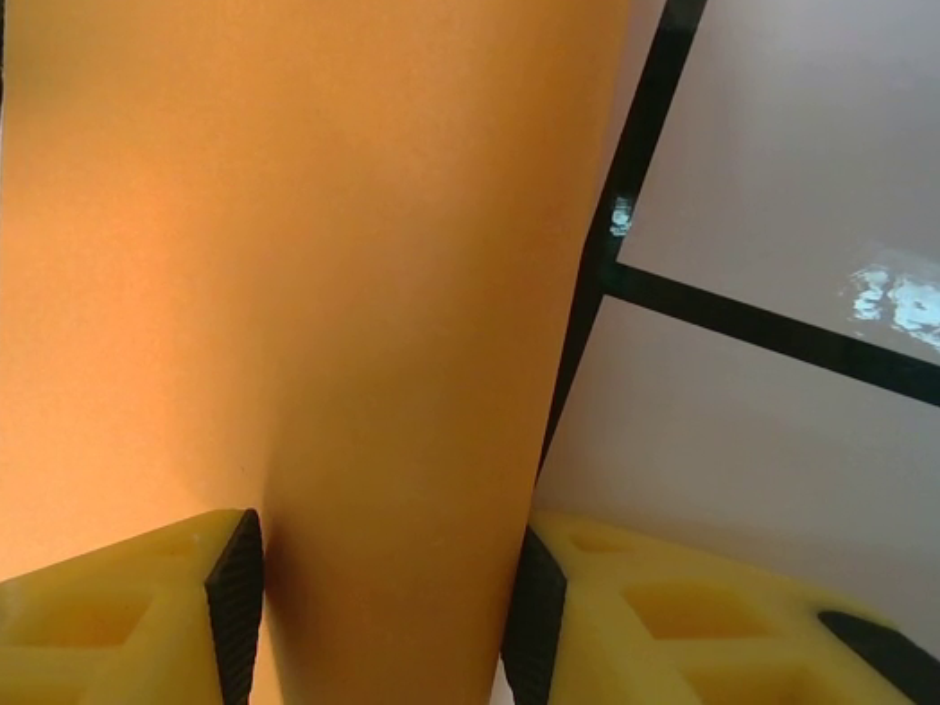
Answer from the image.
Sideways distance, fingertips to the orange sheet near (311,69)? In m, please. Roughly is fine. Answer in a sentence. -> Centering the tool tip on the orange sheet near (311,69) calls for a sideways translation of 0.01 m left.
Tell me how far into the scene the orange sheet near (311,69) sits, measured from the camera. In m, please. Roughly is fine. Answer in a sentence. -> From the viewpoint of this photo, the orange sheet near (311,69) is 0.09 m away.
In the hand cam, gripper up or down to aim squarely at the orange sheet near (311,69)? Answer in a sentence. -> In image space, the end effector points at the orange sheet near (311,69) after moving up.
